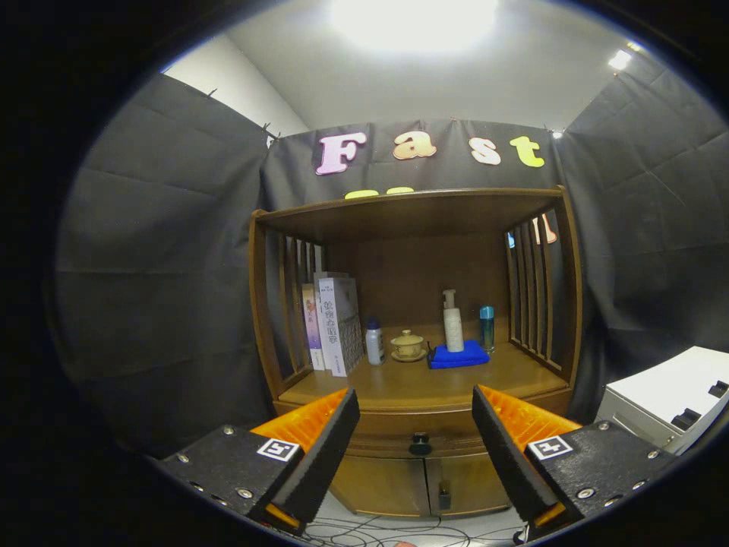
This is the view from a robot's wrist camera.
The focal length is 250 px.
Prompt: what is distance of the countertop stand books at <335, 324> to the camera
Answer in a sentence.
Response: From the viewpoint of this photo, the countertop stand books at <335, 324> is 510 millimetres away.

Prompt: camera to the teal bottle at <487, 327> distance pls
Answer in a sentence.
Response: The teal bottle at <487, 327> appears at a camera distance of 543 millimetres.

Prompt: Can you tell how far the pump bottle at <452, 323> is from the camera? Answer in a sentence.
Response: In camera coordinates, the pump bottle at <452, 323> has a depth of 574 millimetres.

